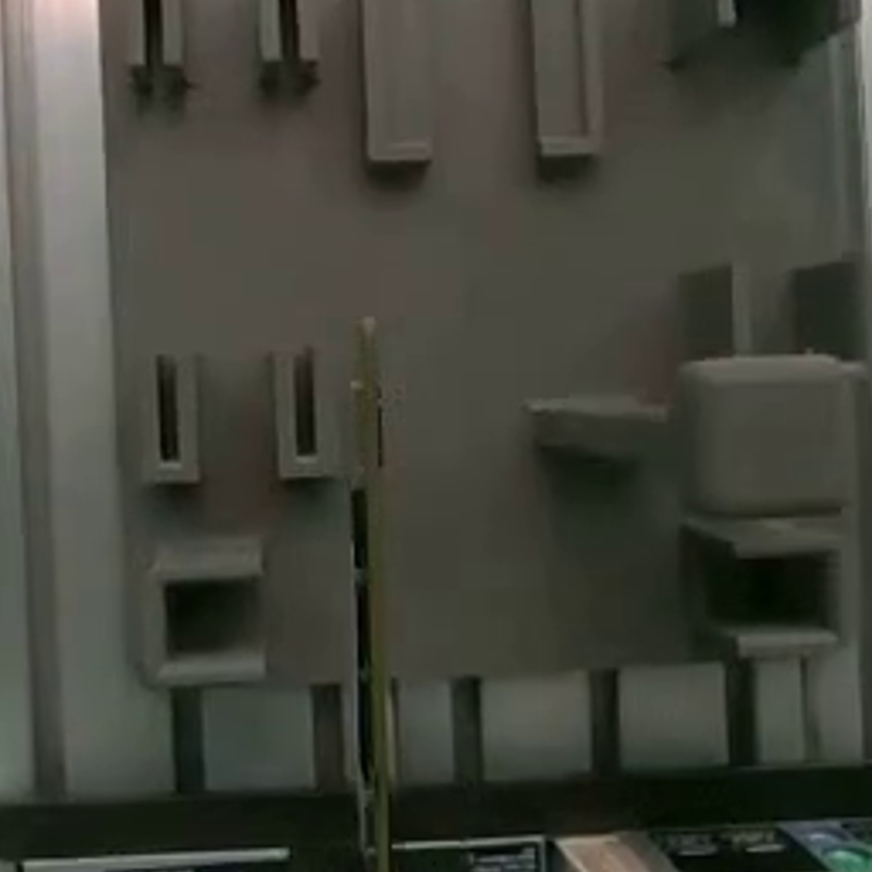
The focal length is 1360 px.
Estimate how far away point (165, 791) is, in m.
0.380
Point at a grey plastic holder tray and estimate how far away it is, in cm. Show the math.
Pixel: (526, 134)
Edge pixels: (115, 303), (861, 280)
Size in pixels = sqrt((861 - 115)^2 + (303 - 280)^2) = 746 px
Actual size ≈ 20.1 cm
Depth = focal length * actual size / size in pixels = 1360 * 20.1 / 746 = 36.6 cm
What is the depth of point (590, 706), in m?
0.385
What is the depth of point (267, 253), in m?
0.379
